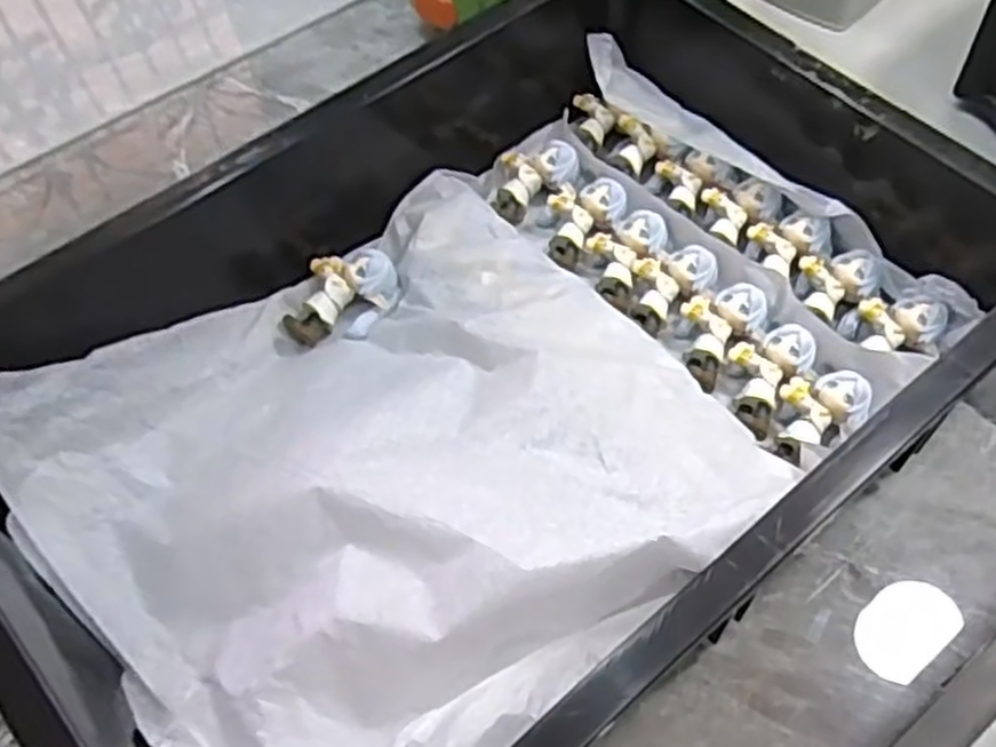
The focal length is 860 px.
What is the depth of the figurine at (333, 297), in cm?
45.9
